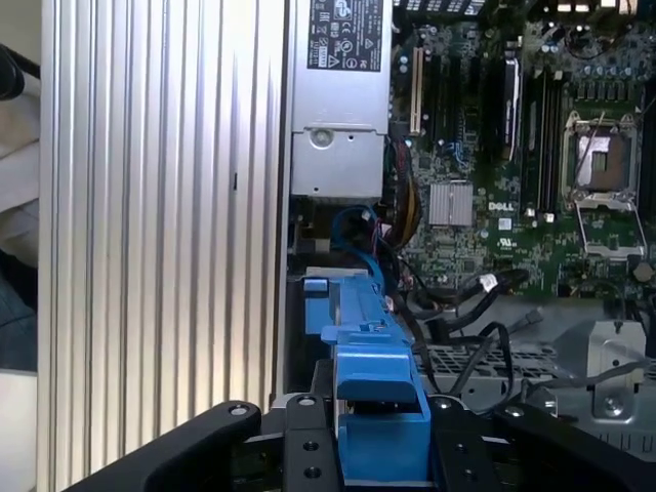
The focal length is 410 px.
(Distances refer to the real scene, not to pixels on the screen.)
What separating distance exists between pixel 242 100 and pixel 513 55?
10.71 inches

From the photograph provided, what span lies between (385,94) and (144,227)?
12.24 inches

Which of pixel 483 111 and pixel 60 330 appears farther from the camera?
pixel 60 330

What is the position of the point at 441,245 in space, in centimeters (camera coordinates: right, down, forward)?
(11.6, -0.6, 42.0)

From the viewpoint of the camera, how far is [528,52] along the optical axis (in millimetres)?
403

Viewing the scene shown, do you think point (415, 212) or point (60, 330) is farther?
point (60, 330)

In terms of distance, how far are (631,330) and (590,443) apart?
0.317 metres

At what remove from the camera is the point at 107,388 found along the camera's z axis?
17.90 inches

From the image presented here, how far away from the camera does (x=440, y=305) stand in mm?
420

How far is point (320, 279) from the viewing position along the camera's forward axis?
29.0 centimetres

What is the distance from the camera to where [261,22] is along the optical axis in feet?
1.438

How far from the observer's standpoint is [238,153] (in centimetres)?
44.5

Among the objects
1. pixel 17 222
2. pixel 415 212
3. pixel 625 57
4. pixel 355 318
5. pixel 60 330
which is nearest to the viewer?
pixel 355 318

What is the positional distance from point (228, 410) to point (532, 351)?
0.412 metres

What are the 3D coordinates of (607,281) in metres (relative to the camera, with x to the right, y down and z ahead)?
(0.291, 0.032, 0.419)

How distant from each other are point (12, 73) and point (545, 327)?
2.517 ft

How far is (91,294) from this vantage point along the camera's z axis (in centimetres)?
45.1

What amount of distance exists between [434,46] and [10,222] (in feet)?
2.106

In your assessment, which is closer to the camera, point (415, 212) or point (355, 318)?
point (355, 318)

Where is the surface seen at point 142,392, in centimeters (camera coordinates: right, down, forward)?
(-20.9, 15.9, 45.2)

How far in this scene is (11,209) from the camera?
1.954 ft

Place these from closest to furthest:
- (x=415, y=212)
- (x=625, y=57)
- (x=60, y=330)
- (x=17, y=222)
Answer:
(x=415, y=212), (x=625, y=57), (x=60, y=330), (x=17, y=222)

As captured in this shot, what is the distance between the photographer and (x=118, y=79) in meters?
0.440
